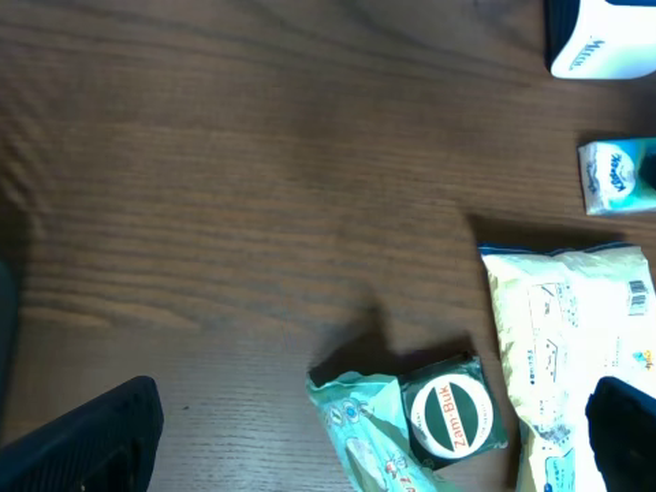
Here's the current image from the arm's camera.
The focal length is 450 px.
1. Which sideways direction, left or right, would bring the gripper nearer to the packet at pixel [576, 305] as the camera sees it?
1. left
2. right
2
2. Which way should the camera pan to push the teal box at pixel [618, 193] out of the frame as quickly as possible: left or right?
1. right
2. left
2
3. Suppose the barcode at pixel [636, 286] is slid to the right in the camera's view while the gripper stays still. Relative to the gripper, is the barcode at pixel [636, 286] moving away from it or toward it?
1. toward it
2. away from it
2
